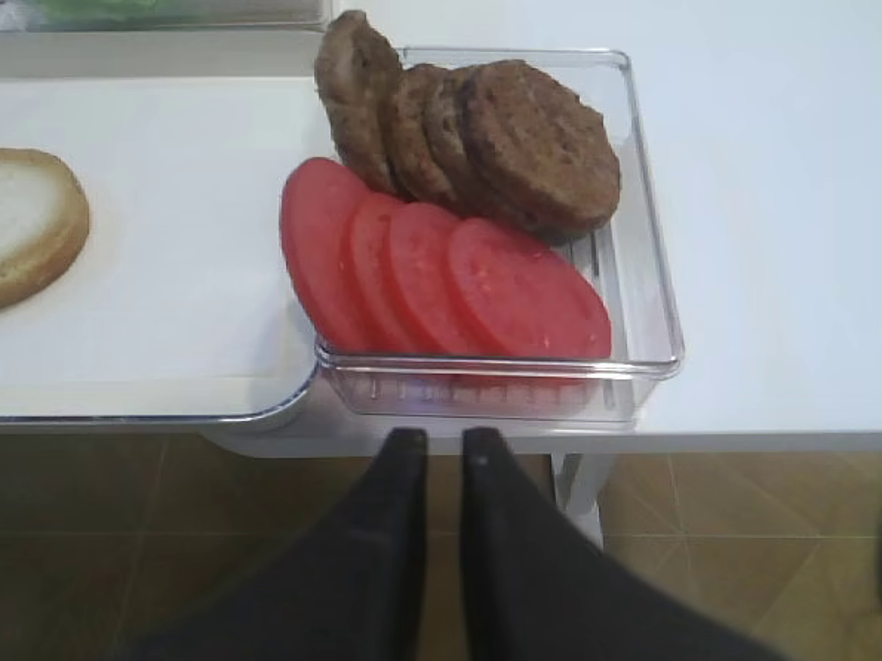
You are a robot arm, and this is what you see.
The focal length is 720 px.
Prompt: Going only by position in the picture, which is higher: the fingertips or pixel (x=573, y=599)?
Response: the fingertips

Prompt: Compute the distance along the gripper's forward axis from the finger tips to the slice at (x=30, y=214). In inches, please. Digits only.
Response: 9.0

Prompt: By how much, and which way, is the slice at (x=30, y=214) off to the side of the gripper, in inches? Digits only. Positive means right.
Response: -7.5

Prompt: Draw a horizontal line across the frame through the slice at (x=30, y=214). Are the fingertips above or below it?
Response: below

